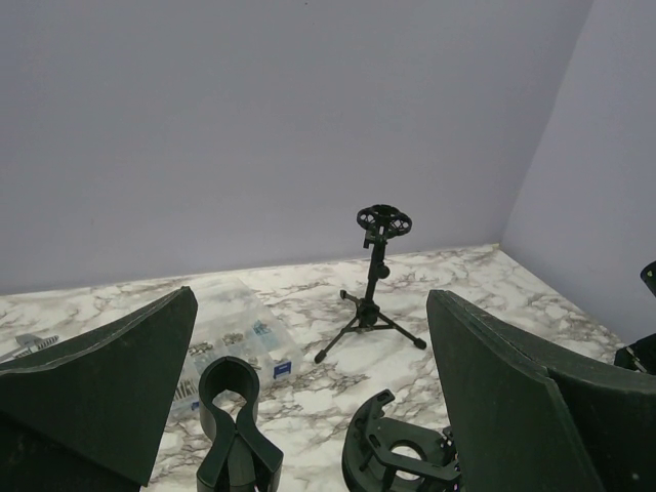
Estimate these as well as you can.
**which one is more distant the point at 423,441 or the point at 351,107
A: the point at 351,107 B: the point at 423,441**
A

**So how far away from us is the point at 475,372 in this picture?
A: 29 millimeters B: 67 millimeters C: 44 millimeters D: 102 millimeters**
D

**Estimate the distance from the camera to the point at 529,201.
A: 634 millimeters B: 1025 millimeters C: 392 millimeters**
B

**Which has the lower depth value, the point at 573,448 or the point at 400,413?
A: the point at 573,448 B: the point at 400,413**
A

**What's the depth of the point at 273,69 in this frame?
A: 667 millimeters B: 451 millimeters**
A

